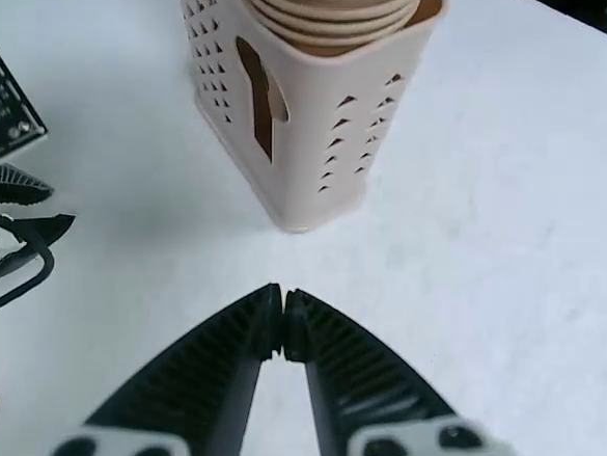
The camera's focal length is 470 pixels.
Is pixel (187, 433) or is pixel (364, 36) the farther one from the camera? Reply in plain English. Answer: Ranking pixel (187, 433) and pixel (364, 36) by depth, the farther comes out as pixel (364, 36).
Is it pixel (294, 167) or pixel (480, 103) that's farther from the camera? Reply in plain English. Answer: Looking at pixel (294, 167) and pixel (480, 103), the one further back is pixel (480, 103).
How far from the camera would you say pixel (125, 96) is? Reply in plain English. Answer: The range from the camera to pixel (125, 96) is 36.3 cm.
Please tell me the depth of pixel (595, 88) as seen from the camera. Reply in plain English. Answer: The image puts pixel (595, 88) at a depth of 39.5 cm.
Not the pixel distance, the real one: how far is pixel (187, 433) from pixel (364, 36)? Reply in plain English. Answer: The distance of pixel (187, 433) from pixel (364, 36) is about 15.2 cm.
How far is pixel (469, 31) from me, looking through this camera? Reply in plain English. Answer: The camera sees pixel (469, 31) at a depth of 41.4 cm.
